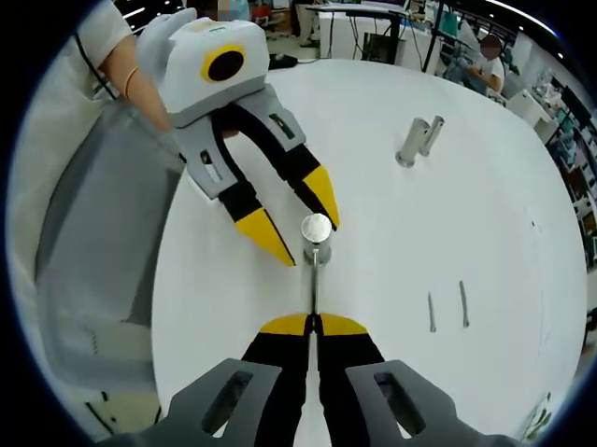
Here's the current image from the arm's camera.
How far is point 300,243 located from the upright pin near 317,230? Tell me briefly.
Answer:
The distance separating point 300,243 and the upright pin near 317,230 is roughly 67mm.
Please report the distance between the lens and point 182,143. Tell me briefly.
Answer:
Measured from the camera, point 182,143 is 109mm away.
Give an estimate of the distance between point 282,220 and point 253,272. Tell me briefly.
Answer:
The direct distance between point 282,220 and point 253,272 works out to 58mm.
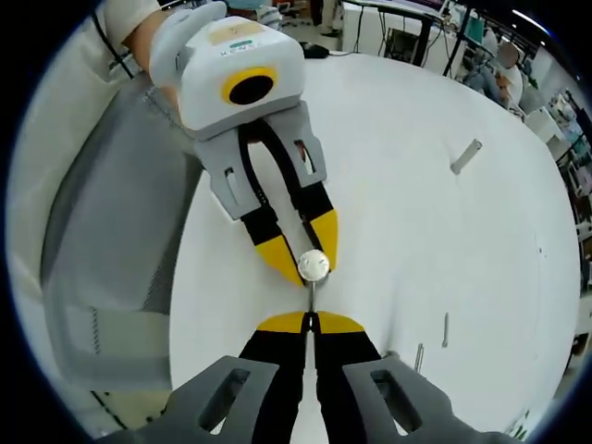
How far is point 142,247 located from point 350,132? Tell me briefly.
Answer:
The distance separating point 142,247 and point 350,132 is roughly 322mm.
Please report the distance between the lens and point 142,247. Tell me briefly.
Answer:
Measured from the camera, point 142,247 is 199mm away.
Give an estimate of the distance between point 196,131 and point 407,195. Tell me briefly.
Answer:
The direct distance between point 196,131 and point 407,195 works out to 208mm.
